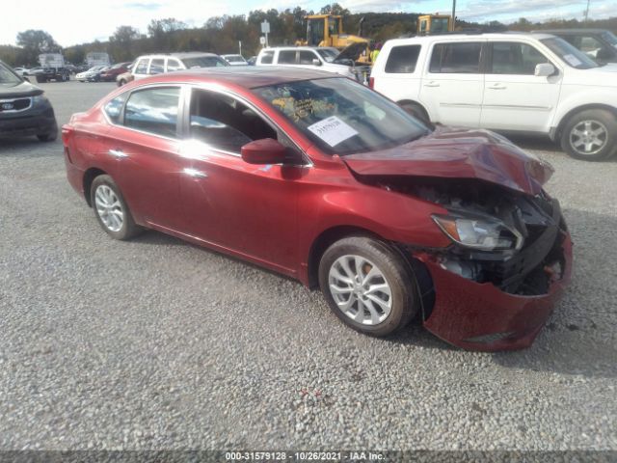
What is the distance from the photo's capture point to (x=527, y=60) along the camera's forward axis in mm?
7352

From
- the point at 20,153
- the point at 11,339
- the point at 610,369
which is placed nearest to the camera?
the point at 610,369

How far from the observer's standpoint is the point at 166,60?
1562cm

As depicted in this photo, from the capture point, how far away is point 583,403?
2.50 meters

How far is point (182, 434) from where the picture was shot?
2414mm

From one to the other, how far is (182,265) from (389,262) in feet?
6.89

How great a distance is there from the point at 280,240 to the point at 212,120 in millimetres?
1123

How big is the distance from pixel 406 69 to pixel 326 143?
5.89 m

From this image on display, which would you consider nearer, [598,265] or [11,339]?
[11,339]

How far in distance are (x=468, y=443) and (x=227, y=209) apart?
2.20 m

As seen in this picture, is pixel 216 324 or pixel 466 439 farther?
pixel 216 324

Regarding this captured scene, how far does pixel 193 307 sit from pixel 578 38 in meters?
11.4

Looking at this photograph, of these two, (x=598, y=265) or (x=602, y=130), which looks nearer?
(x=598, y=265)

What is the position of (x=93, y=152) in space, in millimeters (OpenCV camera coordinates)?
(-2005, -734, 4578)

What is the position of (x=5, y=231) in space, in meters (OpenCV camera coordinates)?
(-3.24, -0.01, 5.23)

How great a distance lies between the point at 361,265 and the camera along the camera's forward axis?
118 inches

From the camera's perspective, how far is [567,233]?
3414 mm

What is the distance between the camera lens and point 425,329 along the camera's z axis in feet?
10.3

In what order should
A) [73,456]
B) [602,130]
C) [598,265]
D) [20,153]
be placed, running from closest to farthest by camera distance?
[73,456], [598,265], [602,130], [20,153]

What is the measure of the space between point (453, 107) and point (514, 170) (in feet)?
18.0

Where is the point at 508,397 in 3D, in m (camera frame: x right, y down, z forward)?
(1.05, 0.88, 2.58)

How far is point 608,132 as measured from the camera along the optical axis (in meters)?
6.88

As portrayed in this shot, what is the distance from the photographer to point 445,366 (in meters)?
2.84
